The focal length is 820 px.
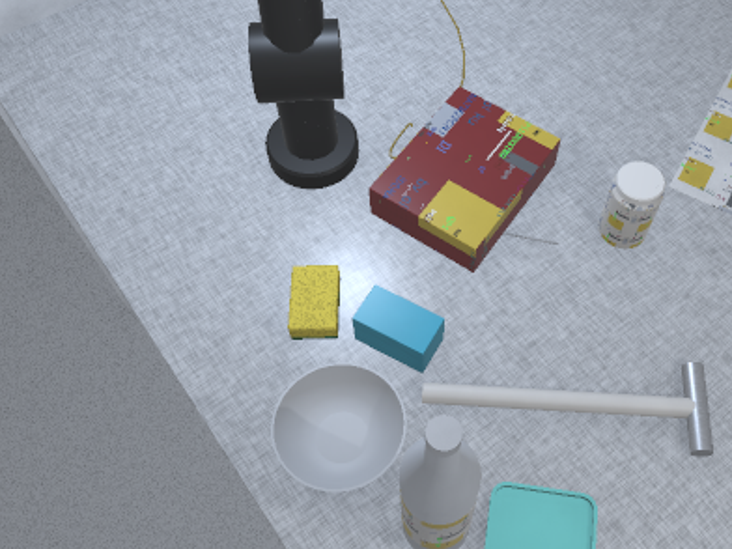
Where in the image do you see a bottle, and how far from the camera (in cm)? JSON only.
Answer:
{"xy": [439, 488], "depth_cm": 71.6}

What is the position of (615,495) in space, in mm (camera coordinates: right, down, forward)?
(285, 254, 919)

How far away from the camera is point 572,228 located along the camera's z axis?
1101 mm

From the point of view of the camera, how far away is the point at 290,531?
36.41 inches

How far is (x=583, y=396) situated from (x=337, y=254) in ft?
1.215

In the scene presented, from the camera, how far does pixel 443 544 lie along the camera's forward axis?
33.28 inches

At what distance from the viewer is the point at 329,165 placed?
113.1cm

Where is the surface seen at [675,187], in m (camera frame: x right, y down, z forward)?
(0.436, -0.123, 1.126)

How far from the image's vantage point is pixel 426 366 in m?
1.011

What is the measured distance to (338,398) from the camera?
3.245 ft

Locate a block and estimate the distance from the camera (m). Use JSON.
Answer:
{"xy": [398, 327], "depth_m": 0.977}

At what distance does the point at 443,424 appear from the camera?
0.662 metres

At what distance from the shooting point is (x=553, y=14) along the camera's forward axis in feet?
4.287
